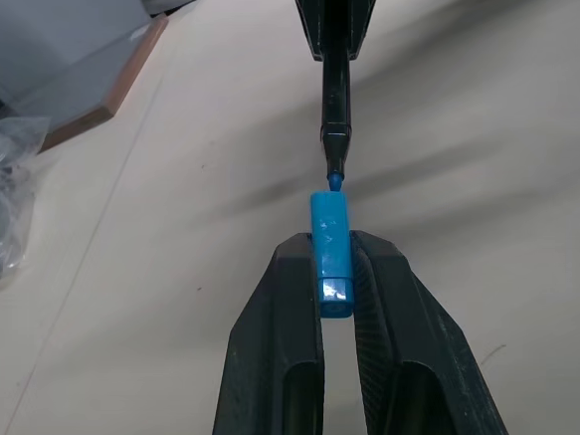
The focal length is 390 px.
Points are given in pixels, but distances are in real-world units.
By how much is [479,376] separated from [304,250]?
0.130ft

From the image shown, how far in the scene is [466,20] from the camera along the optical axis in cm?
26.2

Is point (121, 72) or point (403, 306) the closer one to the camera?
point (403, 306)

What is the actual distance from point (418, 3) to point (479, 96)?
0.142m

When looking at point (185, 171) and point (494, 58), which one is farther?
point (185, 171)

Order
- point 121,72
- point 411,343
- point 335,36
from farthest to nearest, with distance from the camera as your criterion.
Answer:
point 121,72 > point 335,36 > point 411,343

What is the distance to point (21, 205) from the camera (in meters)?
0.374

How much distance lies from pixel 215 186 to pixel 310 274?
202mm

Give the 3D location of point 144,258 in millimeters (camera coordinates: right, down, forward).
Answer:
(-93, 26, 253)

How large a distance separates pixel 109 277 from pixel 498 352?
0.228 m

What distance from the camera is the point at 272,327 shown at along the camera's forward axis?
0.066 m

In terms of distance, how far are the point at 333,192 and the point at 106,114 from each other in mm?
446

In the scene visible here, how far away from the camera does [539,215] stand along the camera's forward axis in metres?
0.150

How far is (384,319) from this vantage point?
67 millimetres

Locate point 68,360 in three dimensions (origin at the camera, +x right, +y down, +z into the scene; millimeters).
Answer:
(-127, 82, 223)

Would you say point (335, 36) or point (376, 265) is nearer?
point (376, 265)

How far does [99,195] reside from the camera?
345mm

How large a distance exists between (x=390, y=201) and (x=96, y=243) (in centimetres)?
22.1

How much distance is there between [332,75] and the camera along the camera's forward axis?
0.420 ft

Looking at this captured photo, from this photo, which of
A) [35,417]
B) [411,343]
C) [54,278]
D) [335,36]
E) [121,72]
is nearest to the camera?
[411,343]

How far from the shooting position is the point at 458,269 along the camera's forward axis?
15.2 cm

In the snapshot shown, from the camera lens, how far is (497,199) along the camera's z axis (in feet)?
0.535

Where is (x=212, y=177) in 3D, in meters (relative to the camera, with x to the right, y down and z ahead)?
(-0.054, -0.028, 0.277)
